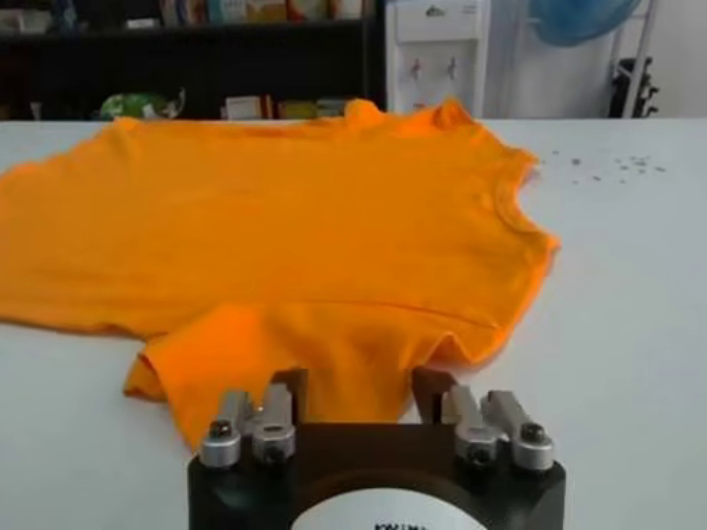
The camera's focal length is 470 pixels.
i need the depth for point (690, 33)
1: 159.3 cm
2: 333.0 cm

1

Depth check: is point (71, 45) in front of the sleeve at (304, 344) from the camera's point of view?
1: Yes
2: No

2

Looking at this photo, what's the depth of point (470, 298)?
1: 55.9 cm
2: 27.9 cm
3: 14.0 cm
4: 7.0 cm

2

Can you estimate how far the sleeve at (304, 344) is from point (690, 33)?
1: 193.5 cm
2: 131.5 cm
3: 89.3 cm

1

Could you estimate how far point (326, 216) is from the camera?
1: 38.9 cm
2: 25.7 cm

1

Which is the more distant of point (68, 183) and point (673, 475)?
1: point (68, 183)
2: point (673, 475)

1

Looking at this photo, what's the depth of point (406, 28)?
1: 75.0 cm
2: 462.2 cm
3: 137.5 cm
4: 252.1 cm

3

